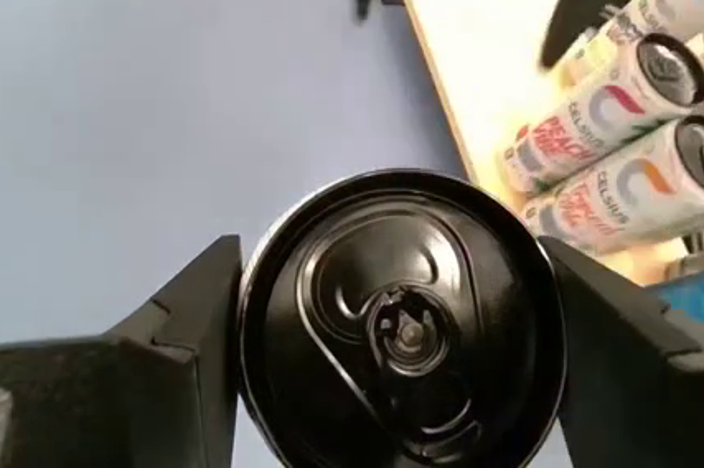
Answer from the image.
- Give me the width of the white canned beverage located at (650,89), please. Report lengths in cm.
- 4.8 centimeters
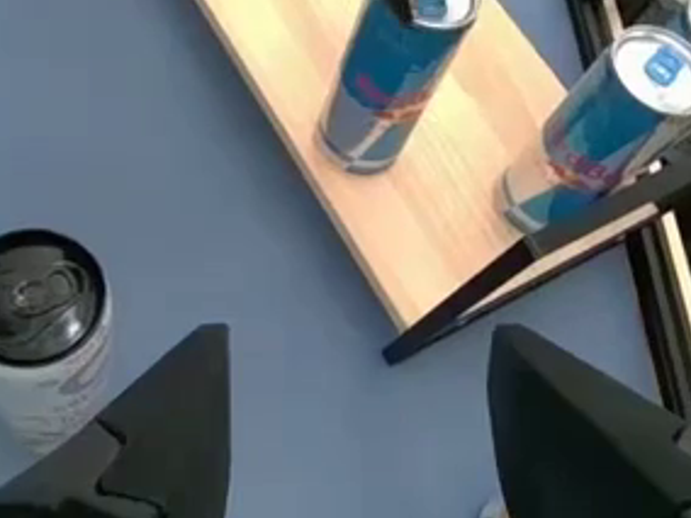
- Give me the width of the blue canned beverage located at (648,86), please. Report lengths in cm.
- 4.5 centimeters
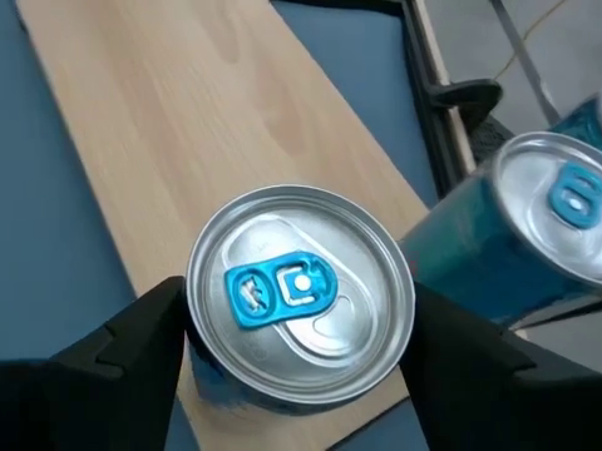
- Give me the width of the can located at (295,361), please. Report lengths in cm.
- 5.1 centimeters
